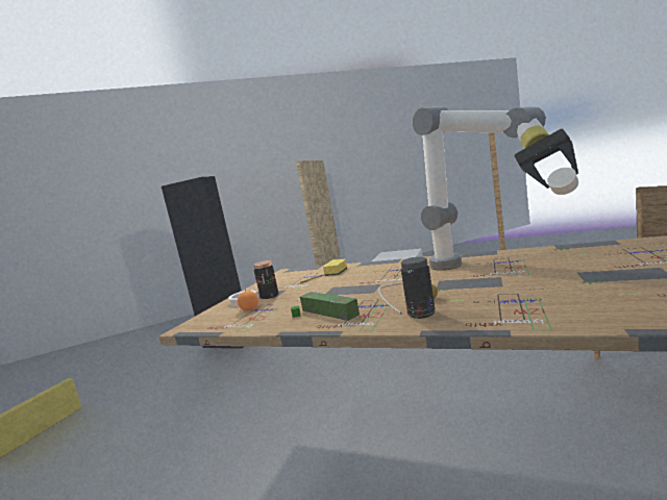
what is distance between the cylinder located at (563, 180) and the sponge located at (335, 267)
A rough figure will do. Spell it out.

Seventy-nine centimetres

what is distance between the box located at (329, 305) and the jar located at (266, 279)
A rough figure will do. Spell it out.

Thirty-six centimetres

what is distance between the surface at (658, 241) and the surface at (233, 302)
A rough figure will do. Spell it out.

One hundred thirty-five centimetres

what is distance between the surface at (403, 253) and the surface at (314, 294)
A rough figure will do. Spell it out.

One hundred ninety-five centimetres

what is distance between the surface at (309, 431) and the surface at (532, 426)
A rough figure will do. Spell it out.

One hundred centimetres

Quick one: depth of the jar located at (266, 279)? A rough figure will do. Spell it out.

One hundred twenty-three centimetres

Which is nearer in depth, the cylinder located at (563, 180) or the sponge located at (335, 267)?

The cylinder

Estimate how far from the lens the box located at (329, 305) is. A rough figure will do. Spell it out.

Ninety-five centimetres

